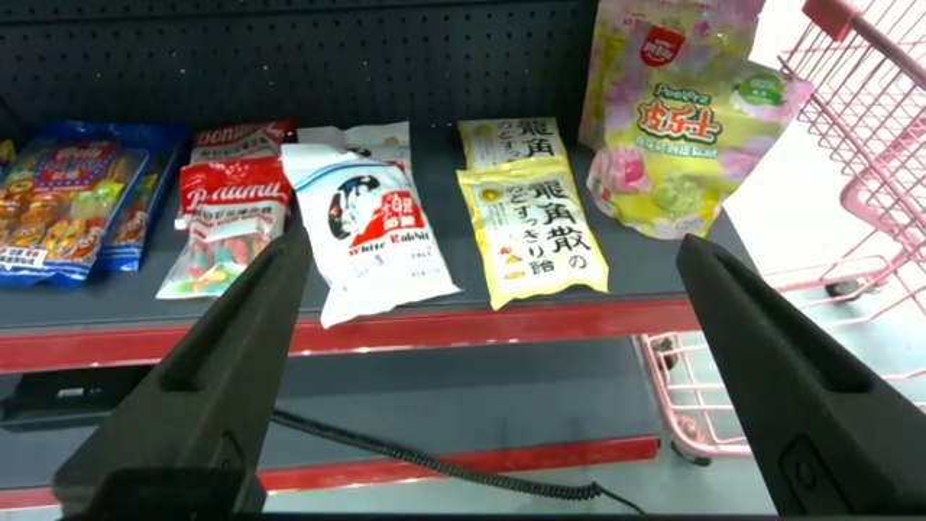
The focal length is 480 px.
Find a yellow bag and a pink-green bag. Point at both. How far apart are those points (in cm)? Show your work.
Yellow bag: at (536, 210), depth ≈ 50.8 cm
Pink-green bag: at (680, 117), depth ≈ 43.8 cm
Difference across the image ≈ 14.6 cm
Depth difference = 50.8 - 43.8 = 7.0 cm
Straight-line distance = √(difference across the image² + depth difference²) = √(14.6² + 7.0²) = 16.2 cm
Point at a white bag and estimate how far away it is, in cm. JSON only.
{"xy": [368, 217], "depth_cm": 46.7}
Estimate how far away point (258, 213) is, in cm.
48.7
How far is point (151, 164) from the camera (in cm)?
55.0
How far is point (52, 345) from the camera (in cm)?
44.4
